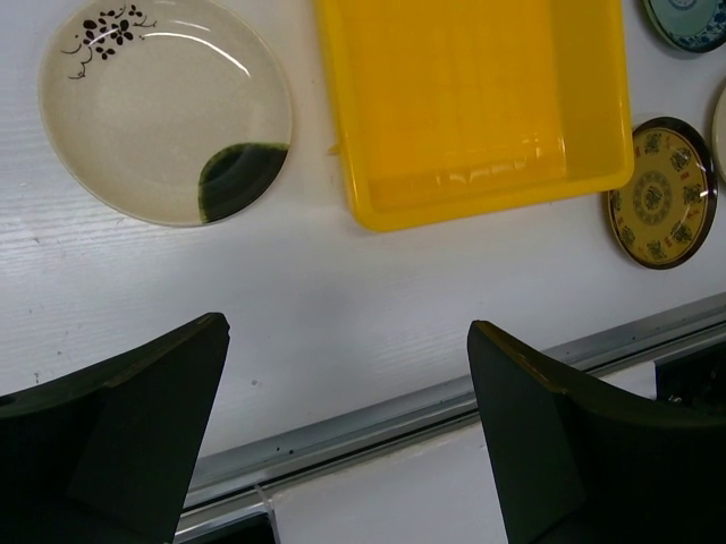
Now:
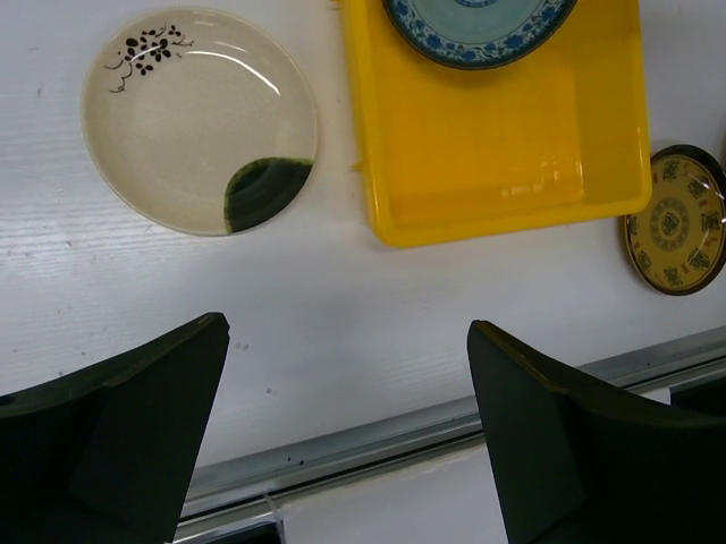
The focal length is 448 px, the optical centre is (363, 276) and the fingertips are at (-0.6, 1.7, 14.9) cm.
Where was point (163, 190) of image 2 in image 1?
[133, 181]
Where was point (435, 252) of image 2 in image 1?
[418, 235]
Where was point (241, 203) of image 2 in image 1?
[215, 191]
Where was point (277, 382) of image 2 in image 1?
[263, 374]
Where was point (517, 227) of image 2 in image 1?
[500, 206]
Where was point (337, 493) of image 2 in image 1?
[328, 480]
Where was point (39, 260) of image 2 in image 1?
[5, 258]
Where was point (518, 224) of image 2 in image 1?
[501, 204]
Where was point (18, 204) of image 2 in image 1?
out of view
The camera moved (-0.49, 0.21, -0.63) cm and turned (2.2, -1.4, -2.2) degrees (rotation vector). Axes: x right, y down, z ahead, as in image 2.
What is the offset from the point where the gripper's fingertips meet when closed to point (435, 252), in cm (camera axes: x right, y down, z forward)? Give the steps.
In image 1: (418, 235)
Lens distortion: small
Without the rotation = (418, 235) rotated by (-2.2, 1.4, 2.2) degrees = (430, 255)
Shift in x = 430 - 435 = -5 px, too small to triangulate
Estimated depth: about 37.4 cm
Right of the camera = (x - centre x) * depth / focal length = (435 - 363) * 37.4 / 448 = 6.0 cm
Down from the camera = (y - centre y) * depth / focal length = (252 - 276) * 37.4 / 448 = -2.0 cm
Offset = (right, down, depth) - fingertips = (6.0, -2.0, 37.4) - (-0.6, 1.7, 14.9) = (6.6, -3.7, 22.5) cm
If I closed now, would that point be between the fingertips? no
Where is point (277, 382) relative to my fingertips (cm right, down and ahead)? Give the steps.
In image 1: (263, 374)
Lens distortion: small
Without the rotation = (263, 374) rotated by (-2.2, 1.4, 2.2) degrees = (270, 388)
Shift in x = 270 - 277 = -7 px, too small to triangulate
Estimated depth: about 33.9 cm
Right of the camera = (x - centre x) * depth / focal length = (277 - 363) * 33.9 / 448 = -6.5 cm
Down from the camera = (y - centre y) * depth / focal length = (382 - 276) * 33.9 / 448 = 8.0 cm
Offset = (right, down, depth) - fingertips = (-6.5, 8.0, 33.9) - (-0.6, 1.7, 14.9) = (-5.9, 6.3, 19.0) cm
If I closed now, would that point be between the fingertips? no
